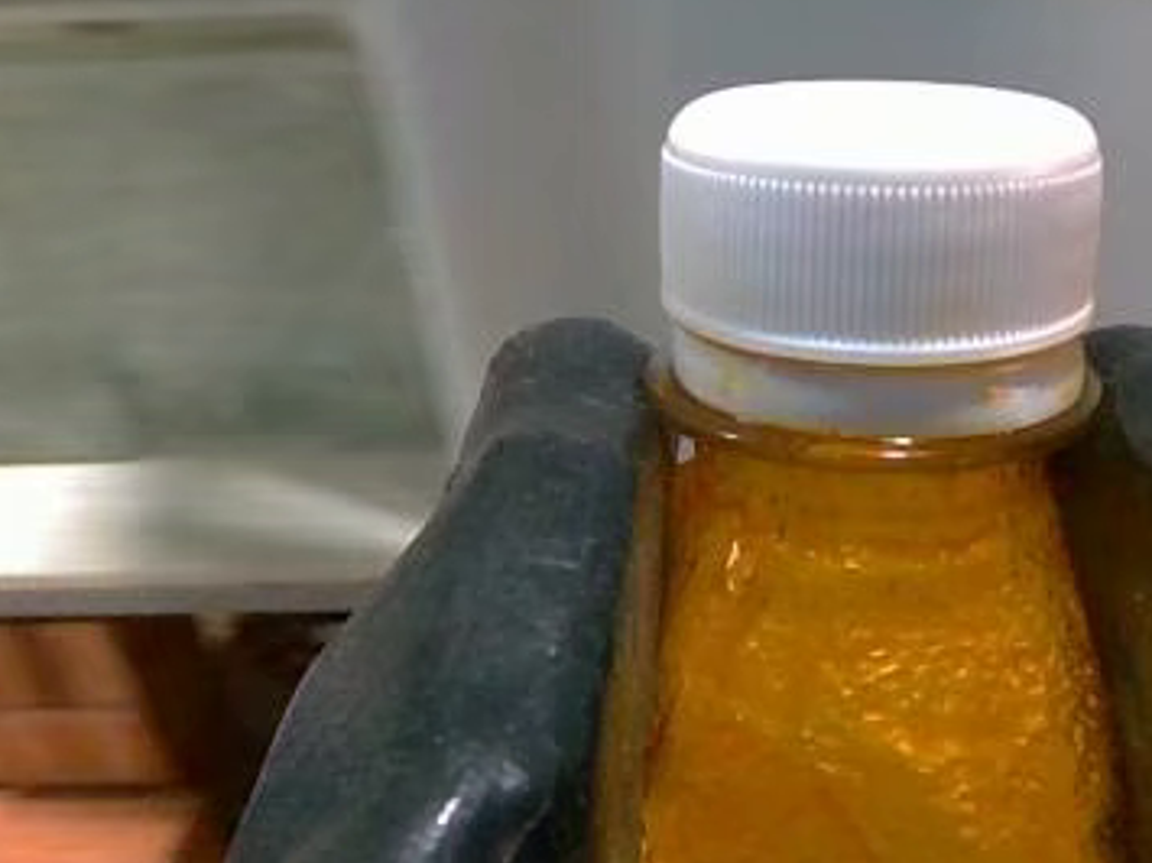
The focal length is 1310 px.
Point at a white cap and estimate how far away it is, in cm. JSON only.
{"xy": [887, 225], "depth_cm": 7.1}
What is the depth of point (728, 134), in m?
0.08
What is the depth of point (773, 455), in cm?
7.9
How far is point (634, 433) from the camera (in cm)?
8.1
